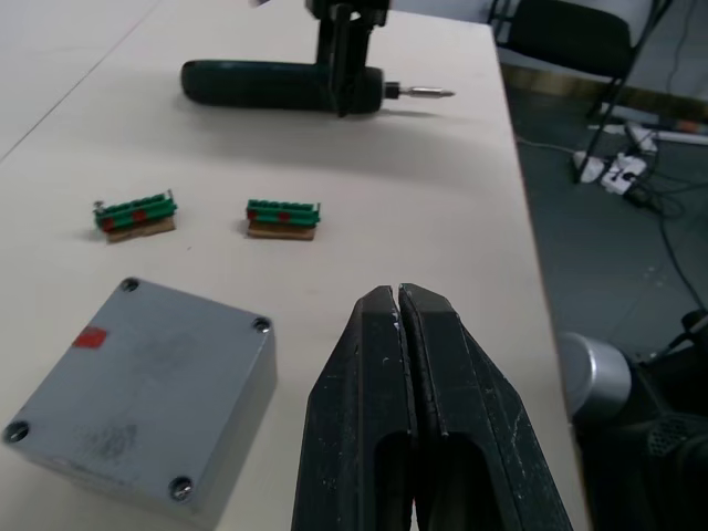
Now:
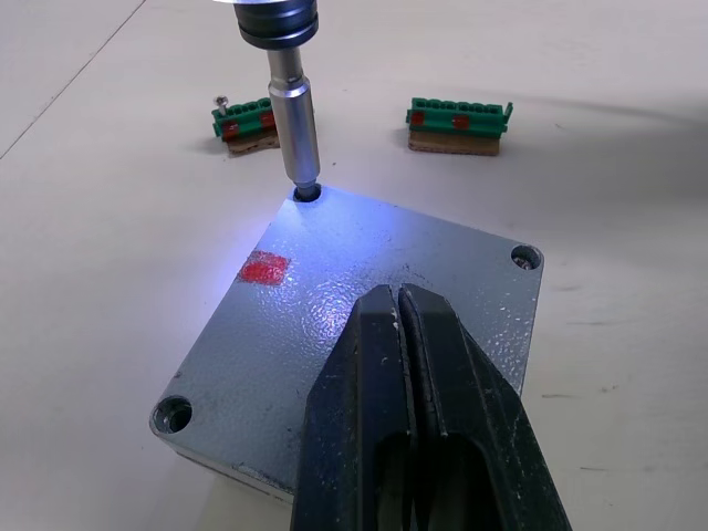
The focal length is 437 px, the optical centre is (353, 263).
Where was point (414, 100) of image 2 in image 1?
[250, 201]
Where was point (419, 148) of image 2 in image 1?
[255, 235]
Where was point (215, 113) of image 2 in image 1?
[95, 212]
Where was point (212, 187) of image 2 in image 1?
[90, 268]
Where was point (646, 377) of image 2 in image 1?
hidden
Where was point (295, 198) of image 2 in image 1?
[123, 286]
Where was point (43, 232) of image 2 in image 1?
out of view
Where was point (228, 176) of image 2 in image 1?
[104, 259]
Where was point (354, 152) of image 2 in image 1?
[205, 239]
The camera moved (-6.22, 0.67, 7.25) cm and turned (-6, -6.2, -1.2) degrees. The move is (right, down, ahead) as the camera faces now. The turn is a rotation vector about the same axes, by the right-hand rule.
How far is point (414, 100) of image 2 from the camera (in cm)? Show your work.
In image 1: (250, 201)
Lens distortion: small
Without the rotation = (250, 201) rotated by (6, 6.2, 1.2) degrees = (299, 153)
Shift in x = 299 - 414 = -115 px
Pixels from centre = 299 - 353 = -54 px
Depth = (focal length * move right - pixels from centre * move ahead) / shift = (437 * (-6.22) - (-54) * 7.25) / (-115) = (-2718.14 - (-391.5)) / (-115) = -2326.64 / (-115) = 20.2 cm
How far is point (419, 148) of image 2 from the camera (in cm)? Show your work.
In image 1: (255, 235)
Lens distortion: small
Without the rotation = (255, 235) rotated by (6, 6.2, 1.2) degrees = (304, 188)
Shift in x = 304 - 419 = -115 px
Pixels from centre = 304 - 353 = -49 px
Depth = (focal length * move right - pixels from centre * move ahead) / shift = (437 * (-6.22) - (-49) * 7.25) / (-115) = (-2718.14 - (-355.25)) / (-115) = -2362.89 / (-115) = 20.5 cm
